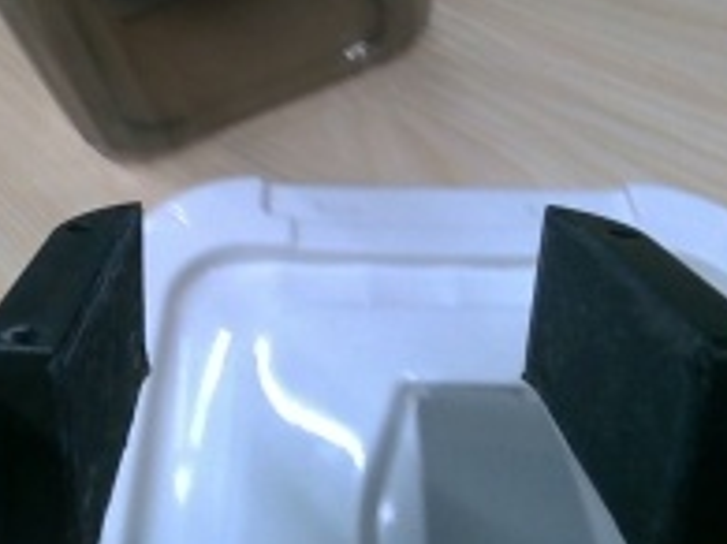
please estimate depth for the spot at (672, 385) About 7.8 centimetres.
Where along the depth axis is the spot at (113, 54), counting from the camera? Somewhere near 21.2 centimetres.
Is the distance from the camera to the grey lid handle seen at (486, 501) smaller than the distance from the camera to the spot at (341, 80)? Yes
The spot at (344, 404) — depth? About 17.1 centimetres from the camera.
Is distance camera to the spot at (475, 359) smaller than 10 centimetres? No
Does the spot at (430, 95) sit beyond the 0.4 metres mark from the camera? No
